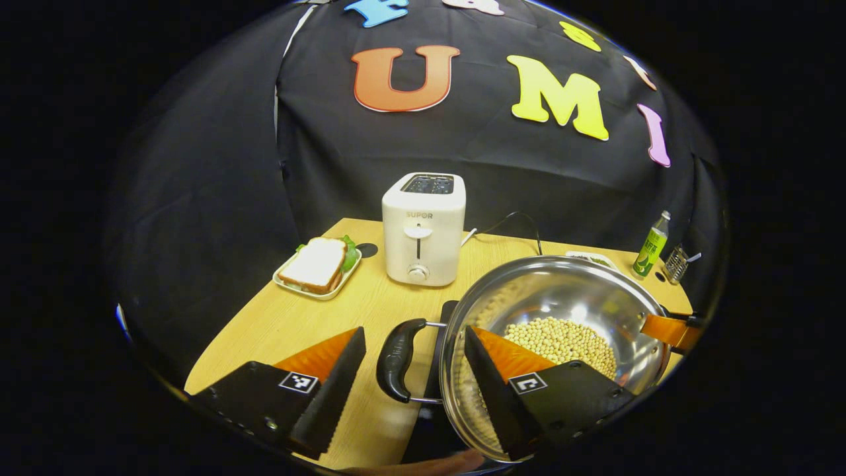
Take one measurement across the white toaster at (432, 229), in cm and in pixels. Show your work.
Real span ≈ 11.1 cm
Opposite edges: (384, 229), (462, 229)
Span in pixels = 462 − 384 = 78 px
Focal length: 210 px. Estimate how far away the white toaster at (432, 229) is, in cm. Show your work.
Distance = focal length × real span ÷ span in pixels = 210 × 11.1 ÷ 78 = 29.9 cm
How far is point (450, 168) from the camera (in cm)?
52.8
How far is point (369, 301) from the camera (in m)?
0.295
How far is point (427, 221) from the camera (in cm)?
27.6
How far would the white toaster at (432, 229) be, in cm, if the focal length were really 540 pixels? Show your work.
Distance = focal length × real span ÷ span in pixels = 540 × 11.1 ÷ 78 = 76.8 cm
